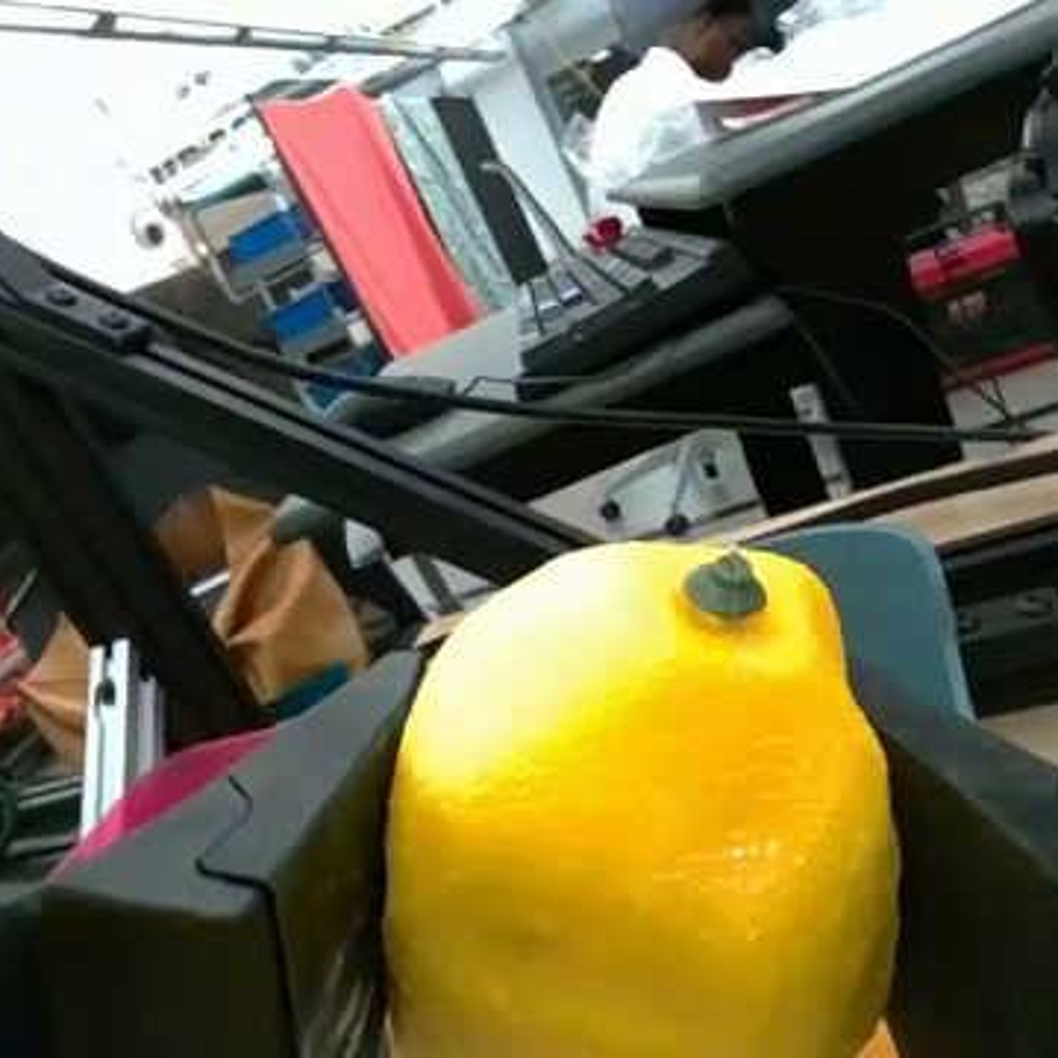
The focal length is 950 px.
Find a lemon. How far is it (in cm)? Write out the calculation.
Pixel: (645, 839)
Opposite edges: (392, 800), (886, 800)
Size in pixels = 886 − 392 = 494 px
Physical size ≈ 4.3 cm
Distance = focal length × physical size / size in pixels = 950 × 4.3 / 494 = 8.3 cm
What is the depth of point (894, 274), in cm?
57.7
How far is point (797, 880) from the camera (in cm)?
7.9
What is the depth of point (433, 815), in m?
0.083
